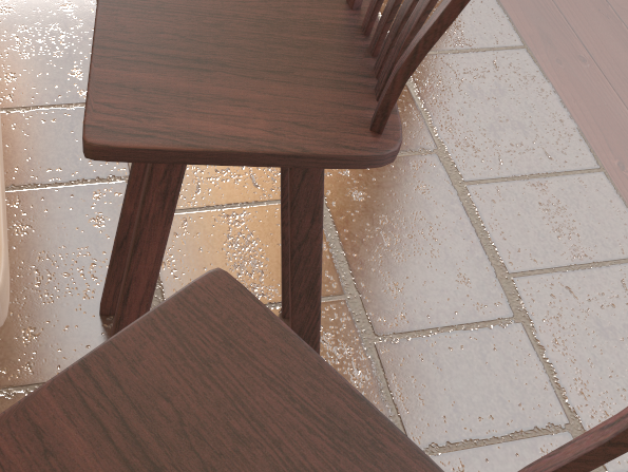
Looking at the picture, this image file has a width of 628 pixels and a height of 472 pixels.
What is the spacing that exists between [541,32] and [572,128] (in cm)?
43

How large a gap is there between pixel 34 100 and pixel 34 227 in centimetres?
43

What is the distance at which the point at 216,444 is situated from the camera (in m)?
0.93

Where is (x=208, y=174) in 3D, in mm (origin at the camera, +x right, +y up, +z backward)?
(-264, 153, -2324)

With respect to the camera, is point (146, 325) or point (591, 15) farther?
point (591, 15)

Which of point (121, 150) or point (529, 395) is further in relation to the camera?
point (529, 395)

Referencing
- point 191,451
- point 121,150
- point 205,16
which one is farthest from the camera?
point 205,16

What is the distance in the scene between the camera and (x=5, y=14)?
260 cm

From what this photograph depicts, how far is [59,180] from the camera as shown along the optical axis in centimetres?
224

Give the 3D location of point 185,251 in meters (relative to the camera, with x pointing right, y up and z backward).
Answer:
(-0.30, -0.04, -2.16)

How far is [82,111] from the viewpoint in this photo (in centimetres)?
240

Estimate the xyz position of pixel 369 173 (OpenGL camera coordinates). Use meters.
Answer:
(0.14, 0.16, -2.41)

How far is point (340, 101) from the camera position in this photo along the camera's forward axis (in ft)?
4.21

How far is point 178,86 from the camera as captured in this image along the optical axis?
126 centimetres

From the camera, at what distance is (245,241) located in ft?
7.24

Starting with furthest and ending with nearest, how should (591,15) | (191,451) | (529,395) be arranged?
(591,15)
(529,395)
(191,451)

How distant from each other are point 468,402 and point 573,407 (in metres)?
0.23

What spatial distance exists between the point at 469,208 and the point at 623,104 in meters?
0.70

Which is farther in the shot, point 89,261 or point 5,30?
point 5,30

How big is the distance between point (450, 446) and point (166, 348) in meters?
1.09

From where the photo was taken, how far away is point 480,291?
2.22 m

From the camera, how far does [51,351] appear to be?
1.94 metres

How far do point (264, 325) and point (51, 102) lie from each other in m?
1.57
